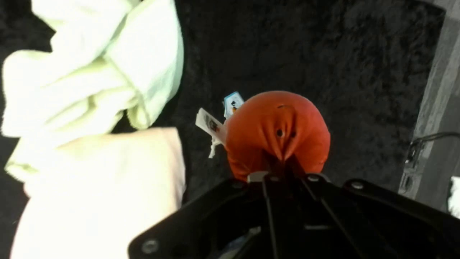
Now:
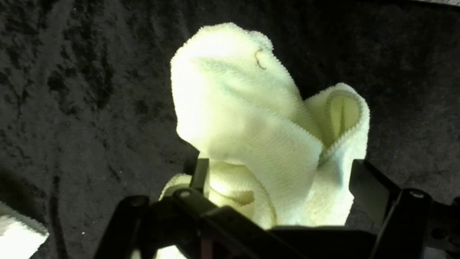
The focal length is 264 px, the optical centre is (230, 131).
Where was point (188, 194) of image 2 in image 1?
on the gripper
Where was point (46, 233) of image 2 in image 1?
out of view
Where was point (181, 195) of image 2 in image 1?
on the gripper
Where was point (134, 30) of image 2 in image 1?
out of view
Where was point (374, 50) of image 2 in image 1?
out of view
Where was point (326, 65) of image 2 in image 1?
out of view
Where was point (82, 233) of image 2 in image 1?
out of view
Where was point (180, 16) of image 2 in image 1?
out of view
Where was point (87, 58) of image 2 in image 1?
out of view
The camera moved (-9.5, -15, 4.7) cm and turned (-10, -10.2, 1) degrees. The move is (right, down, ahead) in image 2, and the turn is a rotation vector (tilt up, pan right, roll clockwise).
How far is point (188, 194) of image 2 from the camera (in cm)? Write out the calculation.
Same point in image 1: it moves with the camera, so can't triangulate
Depth by eye: about 11.4 cm
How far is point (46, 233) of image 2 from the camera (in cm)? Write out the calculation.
Same point in image 1: out of view, so can't triangulate
Depth by eye: about 26.9 cm
